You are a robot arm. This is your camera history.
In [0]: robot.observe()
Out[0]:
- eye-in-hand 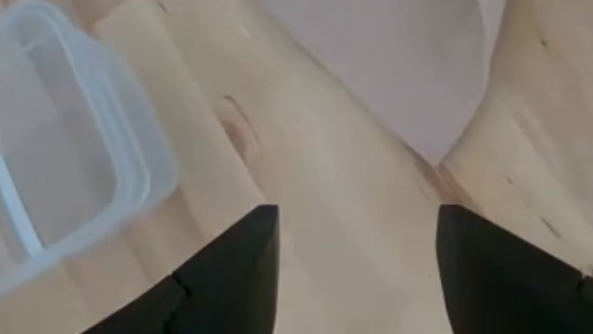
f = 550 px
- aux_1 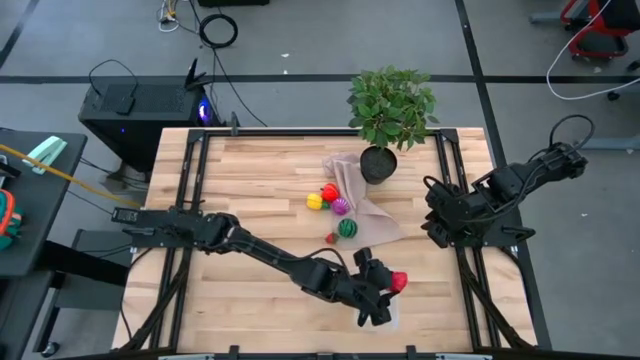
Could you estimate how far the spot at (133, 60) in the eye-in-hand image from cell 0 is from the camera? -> 0.349 metres
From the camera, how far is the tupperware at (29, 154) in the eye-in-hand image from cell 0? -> 0.370 metres
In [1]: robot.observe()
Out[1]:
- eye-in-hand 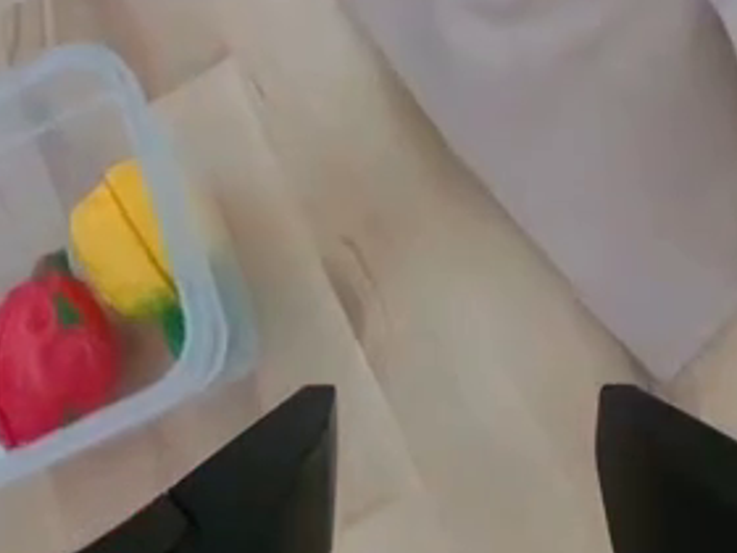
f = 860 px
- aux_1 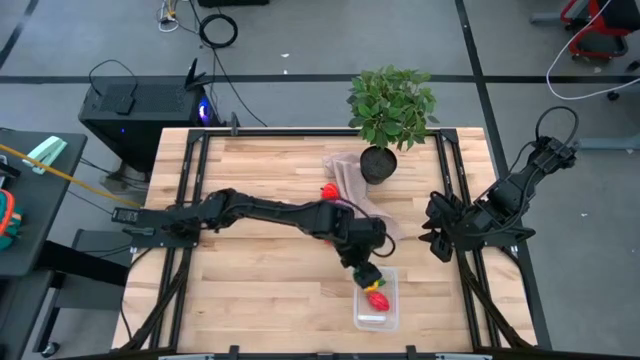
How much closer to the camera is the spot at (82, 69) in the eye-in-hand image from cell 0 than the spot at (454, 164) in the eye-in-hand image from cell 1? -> 0.059 metres
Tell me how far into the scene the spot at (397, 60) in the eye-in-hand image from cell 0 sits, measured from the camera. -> 0.297 metres
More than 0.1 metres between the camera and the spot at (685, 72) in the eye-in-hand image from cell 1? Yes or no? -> yes
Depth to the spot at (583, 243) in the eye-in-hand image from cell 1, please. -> 0.303 metres
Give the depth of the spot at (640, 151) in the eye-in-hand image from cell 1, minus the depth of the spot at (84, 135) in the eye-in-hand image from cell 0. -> -0.057 metres
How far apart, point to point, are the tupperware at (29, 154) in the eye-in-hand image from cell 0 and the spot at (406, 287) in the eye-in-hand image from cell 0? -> 0.256 metres
